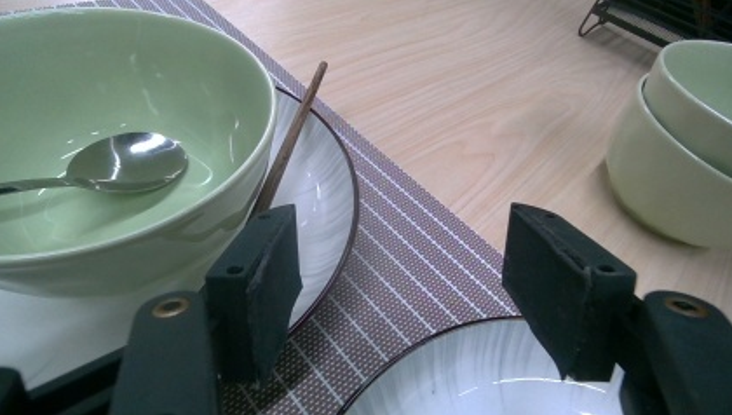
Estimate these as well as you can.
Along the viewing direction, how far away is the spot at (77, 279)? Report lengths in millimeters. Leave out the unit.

103

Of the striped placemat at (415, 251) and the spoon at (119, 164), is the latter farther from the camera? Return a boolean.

False

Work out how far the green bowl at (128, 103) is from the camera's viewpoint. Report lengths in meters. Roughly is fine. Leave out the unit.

0.17

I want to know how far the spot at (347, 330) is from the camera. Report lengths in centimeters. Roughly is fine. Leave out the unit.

17

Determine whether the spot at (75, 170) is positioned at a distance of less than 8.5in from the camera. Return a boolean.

True

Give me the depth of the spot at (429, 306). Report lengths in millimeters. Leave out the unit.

181

